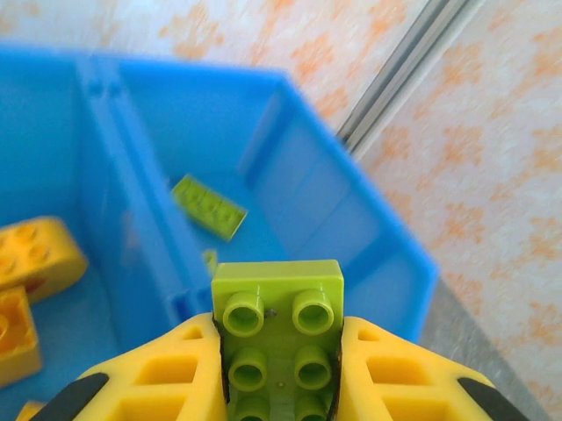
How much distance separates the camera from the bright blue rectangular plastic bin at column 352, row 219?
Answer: Approximately 24.9 centimetres.
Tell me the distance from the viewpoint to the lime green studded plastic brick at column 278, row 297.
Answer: Approximately 8.2 centimetres.
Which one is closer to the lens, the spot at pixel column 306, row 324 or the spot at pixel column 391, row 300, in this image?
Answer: The spot at pixel column 306, row 324.
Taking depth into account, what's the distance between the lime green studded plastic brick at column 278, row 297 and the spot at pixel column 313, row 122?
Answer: Approximately 20.8 centimetres.
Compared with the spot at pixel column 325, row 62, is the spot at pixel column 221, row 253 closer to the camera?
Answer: Yes.
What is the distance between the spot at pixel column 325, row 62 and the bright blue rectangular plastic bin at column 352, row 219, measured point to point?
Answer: Approximately 23.9 centimetres.
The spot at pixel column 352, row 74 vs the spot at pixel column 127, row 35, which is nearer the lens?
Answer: The spot at pixel column 127, row 35.
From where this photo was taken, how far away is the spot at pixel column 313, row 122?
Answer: Approximately 26.8 centimetres.
